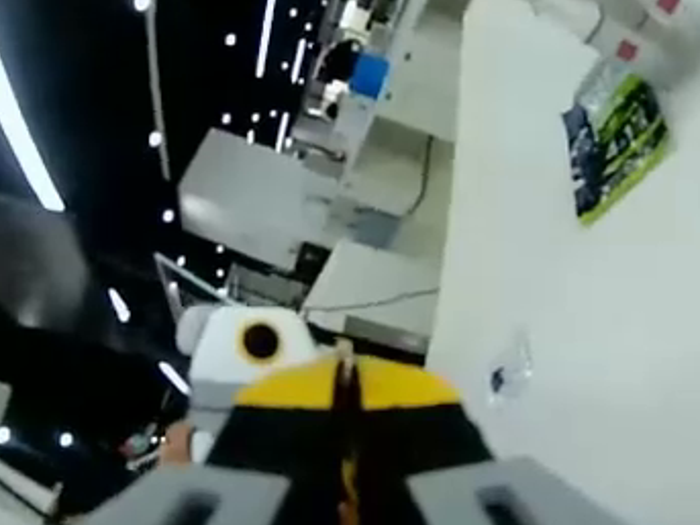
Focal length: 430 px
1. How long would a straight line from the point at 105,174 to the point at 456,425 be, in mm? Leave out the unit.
3896
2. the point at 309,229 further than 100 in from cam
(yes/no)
Yes.
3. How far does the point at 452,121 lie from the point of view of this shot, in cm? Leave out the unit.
288.9
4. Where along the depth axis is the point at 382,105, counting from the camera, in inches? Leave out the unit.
114.1
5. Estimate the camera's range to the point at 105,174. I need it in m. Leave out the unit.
3.245
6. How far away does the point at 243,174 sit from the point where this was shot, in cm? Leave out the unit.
466.0
